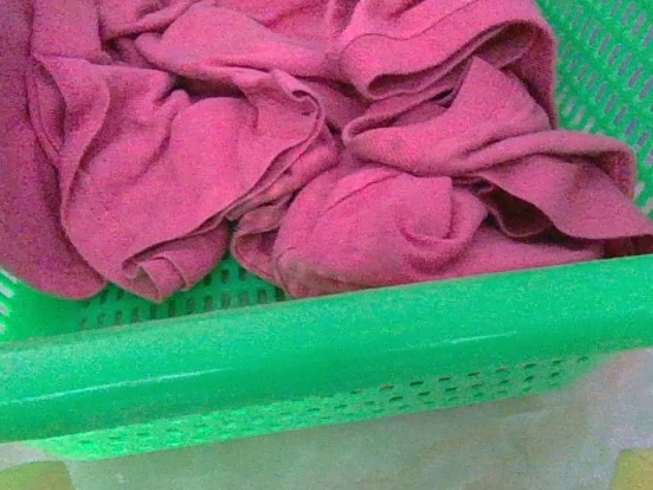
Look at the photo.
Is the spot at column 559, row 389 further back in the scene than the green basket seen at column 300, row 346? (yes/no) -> Yes.
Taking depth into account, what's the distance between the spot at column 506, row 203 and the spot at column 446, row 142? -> Roughly 2.7 cm.
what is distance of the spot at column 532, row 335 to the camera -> Roughly 7.9 cm.
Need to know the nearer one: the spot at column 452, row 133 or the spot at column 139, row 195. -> The spot at column 452, row 133.
